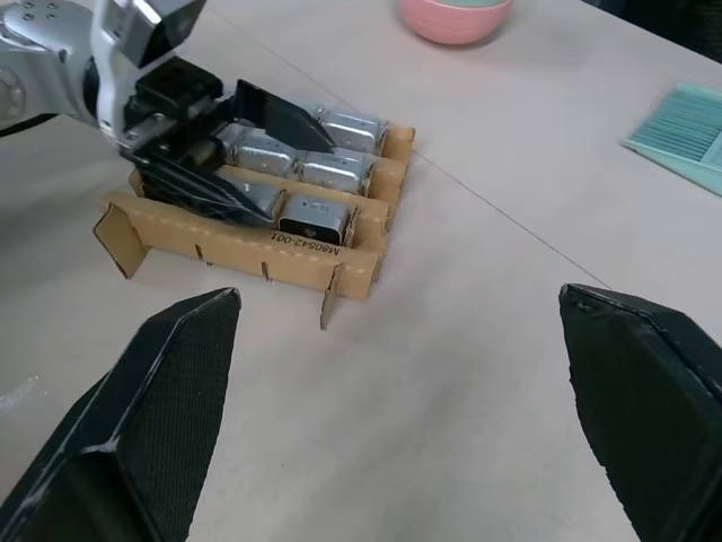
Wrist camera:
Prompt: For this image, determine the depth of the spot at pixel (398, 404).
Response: 262 millimeters

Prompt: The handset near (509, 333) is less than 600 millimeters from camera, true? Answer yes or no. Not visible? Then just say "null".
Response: null

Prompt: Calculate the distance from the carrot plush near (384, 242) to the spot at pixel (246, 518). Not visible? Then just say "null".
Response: null

